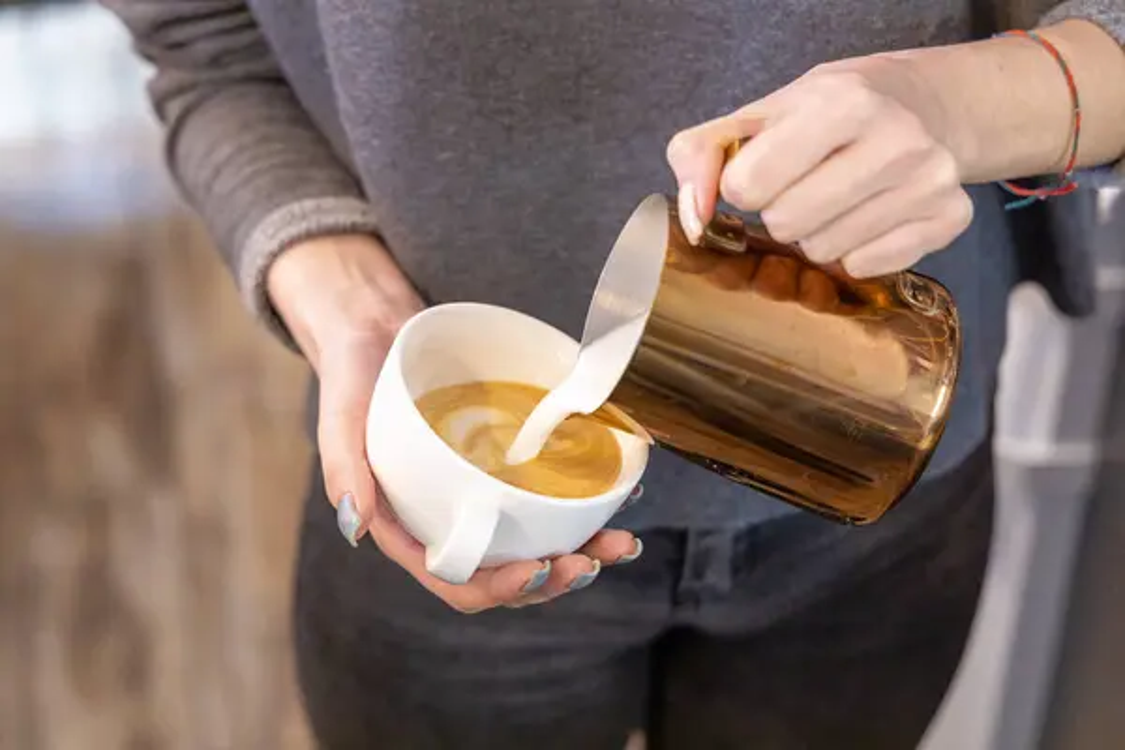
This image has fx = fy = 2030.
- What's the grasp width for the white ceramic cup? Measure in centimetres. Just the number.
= 8.5
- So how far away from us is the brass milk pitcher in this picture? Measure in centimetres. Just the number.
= 60.9
